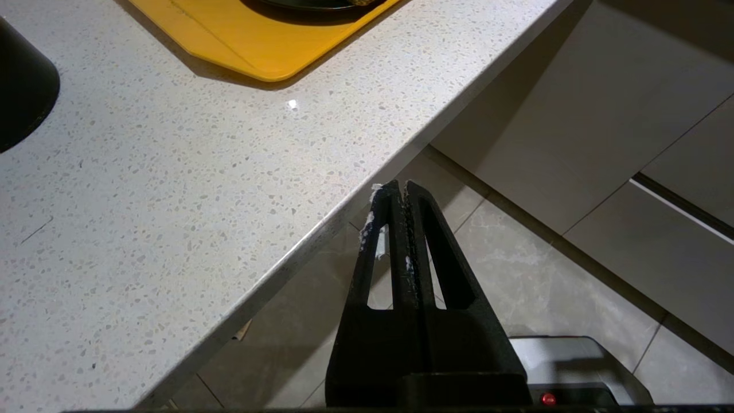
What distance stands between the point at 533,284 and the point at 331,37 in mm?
976

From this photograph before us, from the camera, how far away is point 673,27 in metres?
0.533

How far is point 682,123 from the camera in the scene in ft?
2.011

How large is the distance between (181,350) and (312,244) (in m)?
0.109

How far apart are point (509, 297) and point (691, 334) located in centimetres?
50.6

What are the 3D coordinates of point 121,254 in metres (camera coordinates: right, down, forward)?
(-0.177, 0.032, 0.263)

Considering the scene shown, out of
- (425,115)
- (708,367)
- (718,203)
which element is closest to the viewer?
(425,115)

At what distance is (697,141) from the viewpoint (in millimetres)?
615

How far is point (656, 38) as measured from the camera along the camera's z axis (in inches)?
21.86

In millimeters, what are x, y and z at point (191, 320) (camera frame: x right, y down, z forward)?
(-117, 74, 243)

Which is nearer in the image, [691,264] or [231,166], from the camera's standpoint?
[231,166]

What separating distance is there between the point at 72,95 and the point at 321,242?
0.877 ft

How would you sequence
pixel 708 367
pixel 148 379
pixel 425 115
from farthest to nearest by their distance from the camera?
pixel 708 367
pixel 425 115
pixel 148 379

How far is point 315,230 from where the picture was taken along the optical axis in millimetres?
270

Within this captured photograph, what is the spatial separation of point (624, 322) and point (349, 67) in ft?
3.612

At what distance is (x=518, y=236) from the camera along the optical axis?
3.773 ft

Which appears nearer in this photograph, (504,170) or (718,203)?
(718,203)

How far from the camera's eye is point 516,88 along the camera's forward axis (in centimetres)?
80.2

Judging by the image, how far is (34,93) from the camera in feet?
1.015

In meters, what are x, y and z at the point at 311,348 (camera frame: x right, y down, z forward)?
(-0.155, 0.385, 1.022)

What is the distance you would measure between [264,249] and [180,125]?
140 millimetres

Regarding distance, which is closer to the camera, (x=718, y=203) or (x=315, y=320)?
(x=718, y=203)

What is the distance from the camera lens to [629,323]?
1.023 metres
